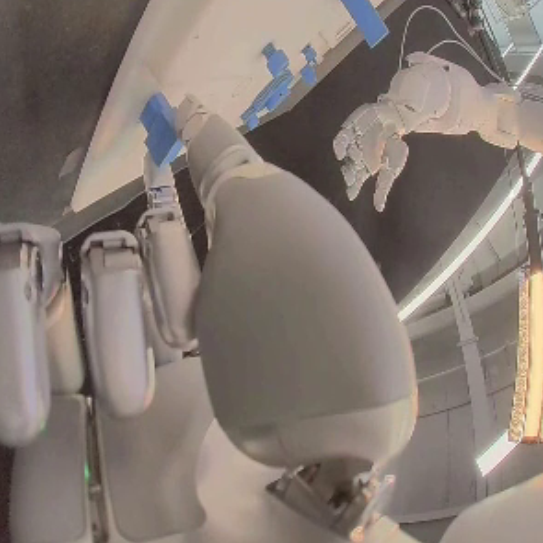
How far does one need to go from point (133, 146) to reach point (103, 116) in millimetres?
48

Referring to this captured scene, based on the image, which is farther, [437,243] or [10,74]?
[437,243]

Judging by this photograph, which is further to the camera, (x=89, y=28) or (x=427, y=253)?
(x=427, y=253)

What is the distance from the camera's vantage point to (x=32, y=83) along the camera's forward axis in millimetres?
42

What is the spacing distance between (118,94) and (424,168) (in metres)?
1.365

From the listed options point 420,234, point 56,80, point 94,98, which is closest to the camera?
point 56,80

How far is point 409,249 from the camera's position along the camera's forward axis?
4.116 feet

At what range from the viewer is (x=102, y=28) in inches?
1.95

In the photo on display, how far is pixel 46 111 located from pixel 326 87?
882 millimetres

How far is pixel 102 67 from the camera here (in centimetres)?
6.4

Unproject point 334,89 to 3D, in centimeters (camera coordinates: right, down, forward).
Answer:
(23.6, -48.8, 75.4)

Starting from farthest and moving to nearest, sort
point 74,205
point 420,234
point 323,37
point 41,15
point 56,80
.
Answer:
point 420,234 → point 323,37 → point 74,205 → point 56,80 → point 41,15

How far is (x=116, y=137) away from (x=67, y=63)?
2.39 inches

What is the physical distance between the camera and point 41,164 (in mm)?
76

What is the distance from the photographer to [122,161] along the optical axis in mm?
138

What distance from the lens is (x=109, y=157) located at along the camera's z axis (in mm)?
119

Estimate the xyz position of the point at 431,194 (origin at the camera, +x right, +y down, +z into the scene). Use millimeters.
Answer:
(853, -278, 1157)

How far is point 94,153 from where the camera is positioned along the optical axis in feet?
0.336

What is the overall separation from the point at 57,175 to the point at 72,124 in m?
0.035

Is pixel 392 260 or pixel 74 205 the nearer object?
pixel 74 205

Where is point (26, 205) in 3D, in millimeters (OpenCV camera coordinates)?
(-128, -22, 87)

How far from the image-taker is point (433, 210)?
1.191 metres

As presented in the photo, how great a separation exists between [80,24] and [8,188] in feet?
0.239
